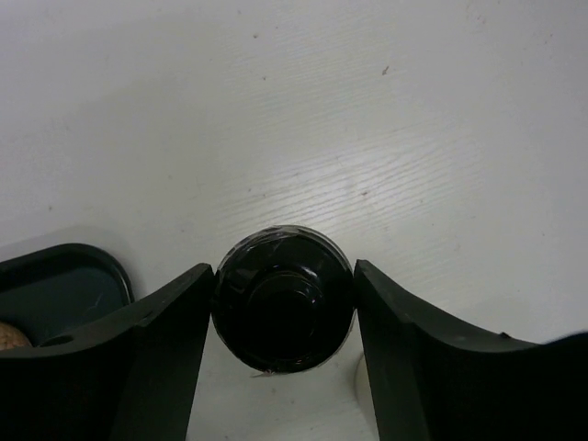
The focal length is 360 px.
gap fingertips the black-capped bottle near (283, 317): 2.7cm
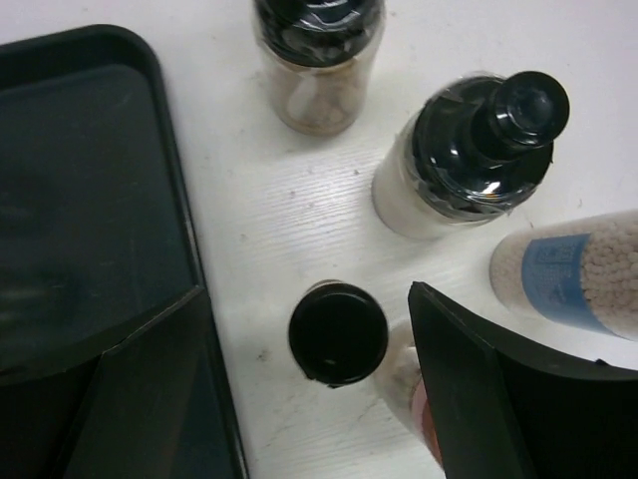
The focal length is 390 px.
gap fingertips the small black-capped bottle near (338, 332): 1.9cm
